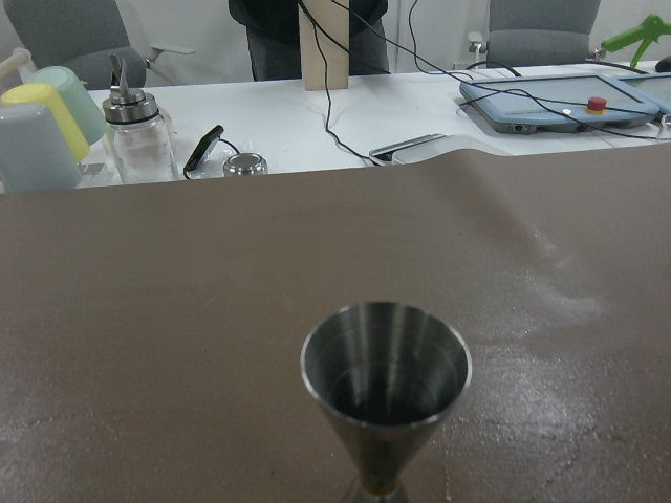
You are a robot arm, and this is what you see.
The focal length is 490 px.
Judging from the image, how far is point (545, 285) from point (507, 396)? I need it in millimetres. Approximately 108 millimetres.
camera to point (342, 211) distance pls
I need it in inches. Around 16.7 inches.
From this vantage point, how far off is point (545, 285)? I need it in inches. The depth is 13.4 inches.
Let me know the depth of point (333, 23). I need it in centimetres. About 96.8 centimetres from the camera.
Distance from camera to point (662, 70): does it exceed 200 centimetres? No
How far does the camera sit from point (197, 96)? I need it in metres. Roughly 1.009 metres from the viewpoint.
